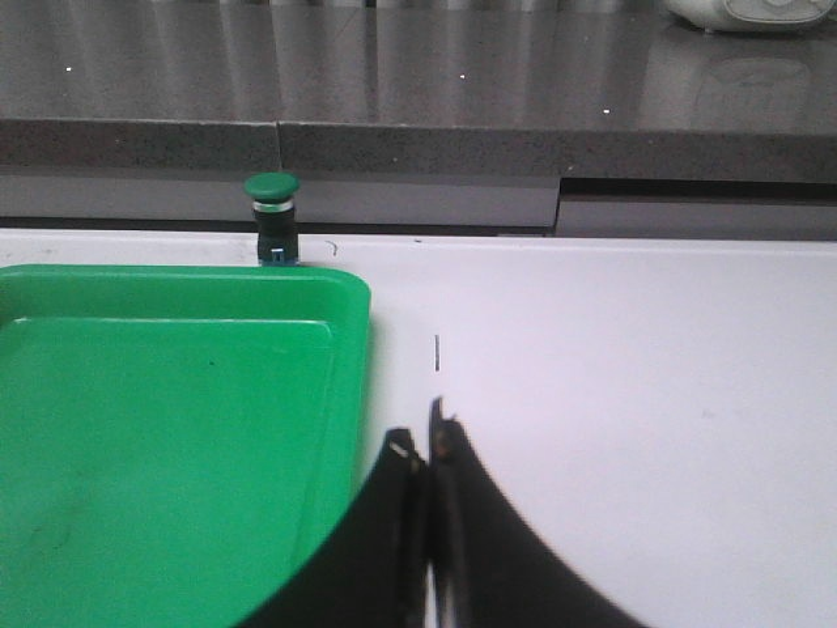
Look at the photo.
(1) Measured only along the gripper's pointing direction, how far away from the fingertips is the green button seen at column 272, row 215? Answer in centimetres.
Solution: 33.6 cm ahead.
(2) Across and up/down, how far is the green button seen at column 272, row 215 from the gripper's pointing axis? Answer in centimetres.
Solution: Move 10.3 cm to the left and 3.1 cm down.
